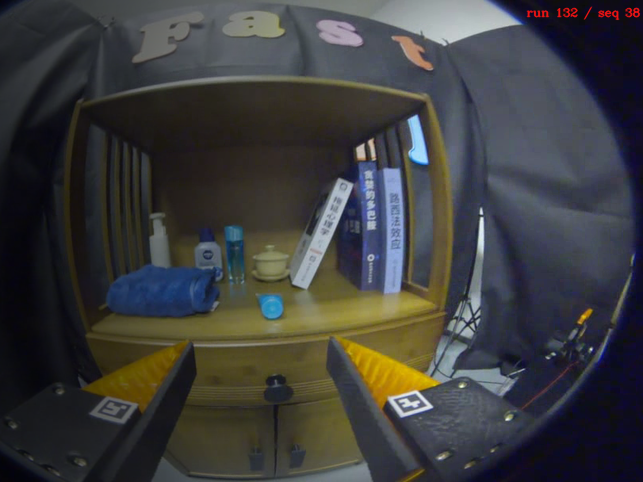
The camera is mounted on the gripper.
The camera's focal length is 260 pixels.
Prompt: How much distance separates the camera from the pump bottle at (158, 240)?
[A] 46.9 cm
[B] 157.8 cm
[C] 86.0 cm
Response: A

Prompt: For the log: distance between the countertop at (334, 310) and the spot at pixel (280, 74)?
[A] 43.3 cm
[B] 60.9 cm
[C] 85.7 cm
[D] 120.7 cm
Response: C

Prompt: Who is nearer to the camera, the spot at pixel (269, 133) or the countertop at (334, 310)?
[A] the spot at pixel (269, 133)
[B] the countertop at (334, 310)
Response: B

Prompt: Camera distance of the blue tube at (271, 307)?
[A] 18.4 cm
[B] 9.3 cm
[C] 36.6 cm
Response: C

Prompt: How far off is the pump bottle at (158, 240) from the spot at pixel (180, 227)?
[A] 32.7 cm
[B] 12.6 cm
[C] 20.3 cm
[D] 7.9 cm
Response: B

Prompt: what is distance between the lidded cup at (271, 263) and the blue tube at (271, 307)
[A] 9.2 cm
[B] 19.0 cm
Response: B

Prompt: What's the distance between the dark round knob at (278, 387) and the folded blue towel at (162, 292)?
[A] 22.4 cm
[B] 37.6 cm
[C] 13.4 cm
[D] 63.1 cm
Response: A

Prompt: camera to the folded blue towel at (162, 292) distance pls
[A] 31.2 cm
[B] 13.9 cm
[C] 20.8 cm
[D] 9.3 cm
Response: A

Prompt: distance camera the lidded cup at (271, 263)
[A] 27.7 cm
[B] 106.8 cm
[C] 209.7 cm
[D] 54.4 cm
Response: D

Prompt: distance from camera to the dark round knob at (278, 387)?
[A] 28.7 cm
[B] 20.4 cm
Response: A

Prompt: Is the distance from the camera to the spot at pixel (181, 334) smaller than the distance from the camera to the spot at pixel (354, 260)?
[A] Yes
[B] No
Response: A

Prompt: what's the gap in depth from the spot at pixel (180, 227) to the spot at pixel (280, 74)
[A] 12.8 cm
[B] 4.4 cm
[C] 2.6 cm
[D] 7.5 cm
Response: A

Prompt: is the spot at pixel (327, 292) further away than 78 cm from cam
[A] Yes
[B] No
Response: B

